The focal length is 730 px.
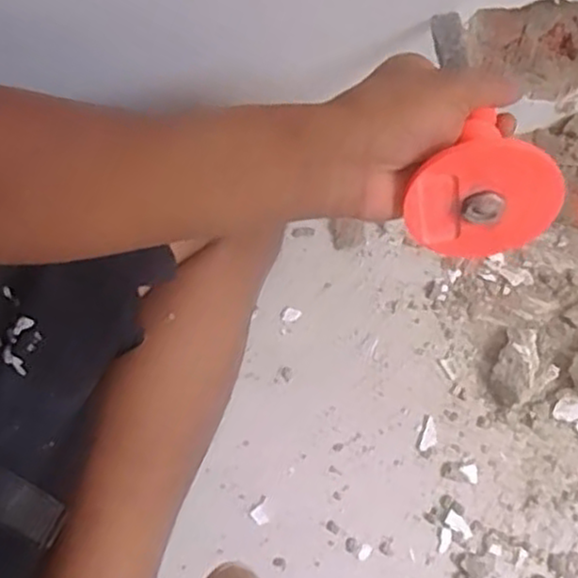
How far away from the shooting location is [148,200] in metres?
0.361

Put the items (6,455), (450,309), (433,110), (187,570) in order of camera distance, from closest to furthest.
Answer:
(433,110) < (6,455) < (187,570) < (450,309)

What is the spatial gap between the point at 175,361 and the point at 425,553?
224 millimetres

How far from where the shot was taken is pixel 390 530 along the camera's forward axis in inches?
21.15

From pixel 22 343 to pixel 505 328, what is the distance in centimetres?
35.7

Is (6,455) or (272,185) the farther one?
(6,455)

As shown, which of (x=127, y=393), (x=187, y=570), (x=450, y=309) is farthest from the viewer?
(x=450, y=309)

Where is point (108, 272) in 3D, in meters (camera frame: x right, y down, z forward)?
(-0.107, -0.010, 0.441)

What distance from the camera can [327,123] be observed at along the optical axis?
1.123 ft

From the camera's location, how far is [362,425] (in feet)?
1.841

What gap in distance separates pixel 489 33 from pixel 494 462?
1.070 feet

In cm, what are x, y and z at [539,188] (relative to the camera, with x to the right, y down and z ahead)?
(12.2, -4.9, 34.8)

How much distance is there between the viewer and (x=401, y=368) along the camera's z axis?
1.887 ft

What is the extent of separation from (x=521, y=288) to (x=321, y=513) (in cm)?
23.6

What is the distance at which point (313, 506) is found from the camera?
544 mm

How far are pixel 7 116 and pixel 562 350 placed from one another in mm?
432

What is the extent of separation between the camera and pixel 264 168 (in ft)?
1.149

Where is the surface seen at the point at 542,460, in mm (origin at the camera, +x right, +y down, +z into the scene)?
(190, 128, 552)

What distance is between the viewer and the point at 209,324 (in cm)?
50.3

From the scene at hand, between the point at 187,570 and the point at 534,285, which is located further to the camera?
the point at 534,285

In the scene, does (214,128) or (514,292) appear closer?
(214,128)

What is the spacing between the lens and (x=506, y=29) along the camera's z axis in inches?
21.62

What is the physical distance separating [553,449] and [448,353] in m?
0.103
